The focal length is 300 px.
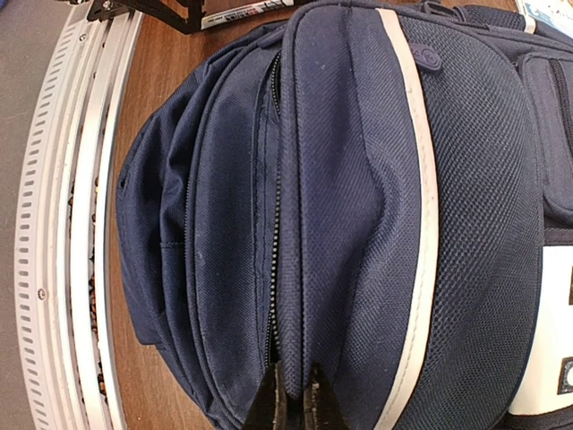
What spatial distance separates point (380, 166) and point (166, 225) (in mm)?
103

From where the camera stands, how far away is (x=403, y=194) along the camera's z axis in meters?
0.101

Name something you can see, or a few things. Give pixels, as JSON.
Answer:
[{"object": "open zipper", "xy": [275, 224]}]

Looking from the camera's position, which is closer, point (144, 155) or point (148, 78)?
point (144, 155)

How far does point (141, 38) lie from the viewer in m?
0.246

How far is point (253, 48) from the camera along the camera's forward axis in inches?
5.90

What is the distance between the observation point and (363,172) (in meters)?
0.102

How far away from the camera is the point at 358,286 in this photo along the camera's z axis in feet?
0.327

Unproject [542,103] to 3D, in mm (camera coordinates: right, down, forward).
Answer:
(164, -72, 142)

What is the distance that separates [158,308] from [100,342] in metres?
0.122

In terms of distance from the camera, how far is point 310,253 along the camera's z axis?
0.083 metres

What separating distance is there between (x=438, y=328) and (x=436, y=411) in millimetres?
48

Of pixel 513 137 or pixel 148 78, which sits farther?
pixel 148 78

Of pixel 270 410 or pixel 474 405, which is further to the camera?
pixel 474 405

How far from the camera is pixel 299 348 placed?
0.252 feet

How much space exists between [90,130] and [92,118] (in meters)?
0.012

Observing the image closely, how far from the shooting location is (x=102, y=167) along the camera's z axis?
22.3 centimetres

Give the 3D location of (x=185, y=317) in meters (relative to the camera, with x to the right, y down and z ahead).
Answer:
(-0.052, 0.051, 0.137)
